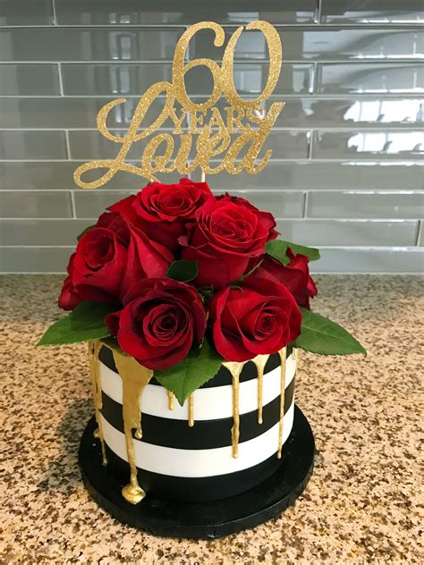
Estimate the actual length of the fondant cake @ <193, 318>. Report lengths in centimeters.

About 40.4 cm

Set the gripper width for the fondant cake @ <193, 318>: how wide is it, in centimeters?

About 23.7 cm

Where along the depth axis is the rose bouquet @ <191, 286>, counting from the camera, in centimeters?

About 58.2 cm

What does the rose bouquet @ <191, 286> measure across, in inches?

About 9.0 in

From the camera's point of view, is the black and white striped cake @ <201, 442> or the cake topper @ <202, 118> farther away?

The cake topper

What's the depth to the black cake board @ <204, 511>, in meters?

About 0.638 m

